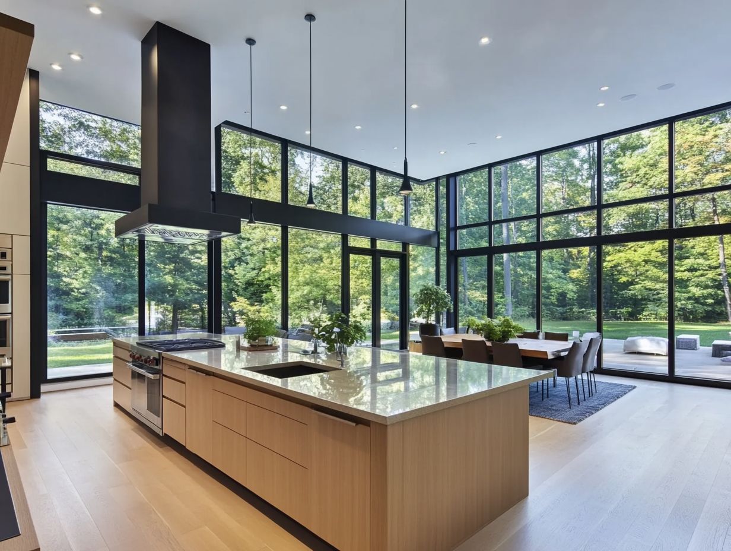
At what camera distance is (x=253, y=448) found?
9.02ft

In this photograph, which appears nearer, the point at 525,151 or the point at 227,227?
the point at 227,227

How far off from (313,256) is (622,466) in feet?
19.3

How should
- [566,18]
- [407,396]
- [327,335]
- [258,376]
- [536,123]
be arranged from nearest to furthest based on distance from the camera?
[407,396] < [258,376] < [327,335] < [566,18] < [536,123]

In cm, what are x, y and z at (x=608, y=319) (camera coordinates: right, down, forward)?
(436, 78, 749)

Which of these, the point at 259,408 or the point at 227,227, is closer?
the point at 259,408

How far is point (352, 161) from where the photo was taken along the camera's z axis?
8812 millimetres

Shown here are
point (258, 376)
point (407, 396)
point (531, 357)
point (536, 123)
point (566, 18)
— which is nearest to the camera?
point (407, 396)

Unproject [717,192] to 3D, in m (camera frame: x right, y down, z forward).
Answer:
(5.46, -1.29, 6.46)

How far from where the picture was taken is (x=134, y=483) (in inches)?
123

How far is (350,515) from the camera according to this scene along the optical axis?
6.85ft

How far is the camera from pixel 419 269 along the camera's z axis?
10172 mm

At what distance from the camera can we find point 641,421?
4.67 meters

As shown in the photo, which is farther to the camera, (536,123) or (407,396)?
(536,123)

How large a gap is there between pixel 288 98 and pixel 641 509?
5.89 meters

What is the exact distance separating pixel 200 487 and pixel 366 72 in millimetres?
4775

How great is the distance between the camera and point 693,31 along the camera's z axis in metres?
4.41

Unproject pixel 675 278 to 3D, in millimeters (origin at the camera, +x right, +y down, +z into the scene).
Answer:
(5064, 53, 6816)

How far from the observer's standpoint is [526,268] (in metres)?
8.63

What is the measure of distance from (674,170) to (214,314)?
7.98 meters

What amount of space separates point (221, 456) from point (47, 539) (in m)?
1.04

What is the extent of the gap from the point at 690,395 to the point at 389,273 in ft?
18.9

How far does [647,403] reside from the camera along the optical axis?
5.45 metres
